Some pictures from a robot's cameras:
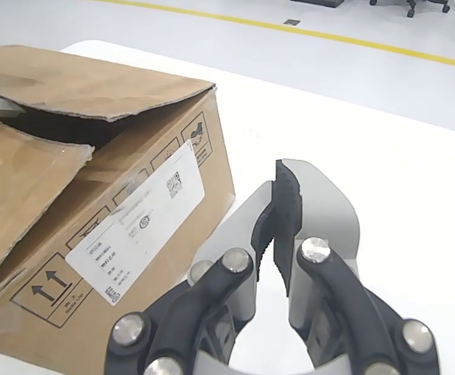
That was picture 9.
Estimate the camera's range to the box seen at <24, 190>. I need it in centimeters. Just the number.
19.4
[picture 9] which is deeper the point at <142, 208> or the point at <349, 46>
point at <349, 46>
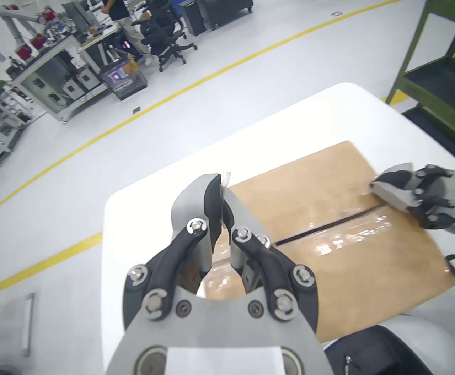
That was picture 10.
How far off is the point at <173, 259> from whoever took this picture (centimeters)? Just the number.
7.6
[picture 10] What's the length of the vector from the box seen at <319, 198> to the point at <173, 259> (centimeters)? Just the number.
24.3
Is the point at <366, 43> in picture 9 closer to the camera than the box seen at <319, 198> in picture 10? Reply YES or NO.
NO
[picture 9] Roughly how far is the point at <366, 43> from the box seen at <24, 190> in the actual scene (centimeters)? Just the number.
235.7
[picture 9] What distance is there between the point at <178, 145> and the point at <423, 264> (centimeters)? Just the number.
28.4
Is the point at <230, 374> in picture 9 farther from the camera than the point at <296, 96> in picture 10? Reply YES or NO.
NO
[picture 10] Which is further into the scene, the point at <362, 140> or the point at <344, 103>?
point at <344, 103>
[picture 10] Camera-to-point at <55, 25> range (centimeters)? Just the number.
214.4
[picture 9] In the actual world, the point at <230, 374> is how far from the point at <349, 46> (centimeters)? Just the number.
237.1
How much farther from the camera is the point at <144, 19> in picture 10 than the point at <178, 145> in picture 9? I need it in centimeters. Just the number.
184.2
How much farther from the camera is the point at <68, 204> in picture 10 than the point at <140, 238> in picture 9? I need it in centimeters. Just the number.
144.5
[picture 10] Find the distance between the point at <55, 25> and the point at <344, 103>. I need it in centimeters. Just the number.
394.4
